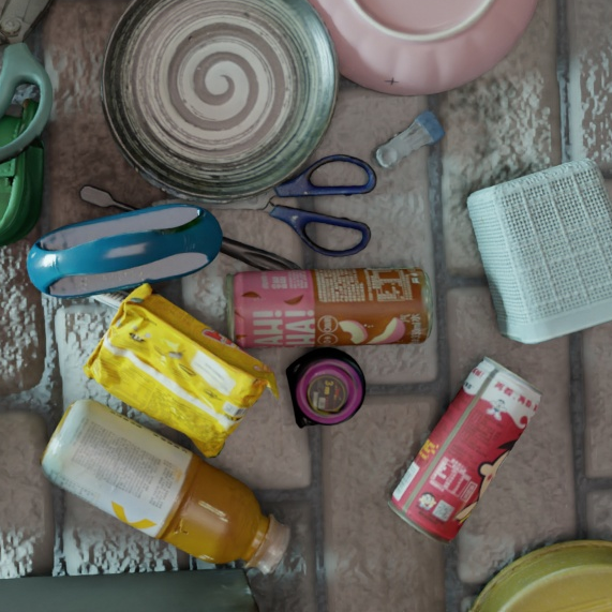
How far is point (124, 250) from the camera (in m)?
0.679
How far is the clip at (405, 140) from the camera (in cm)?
74.0
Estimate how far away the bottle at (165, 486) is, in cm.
72.7
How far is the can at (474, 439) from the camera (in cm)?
72.6
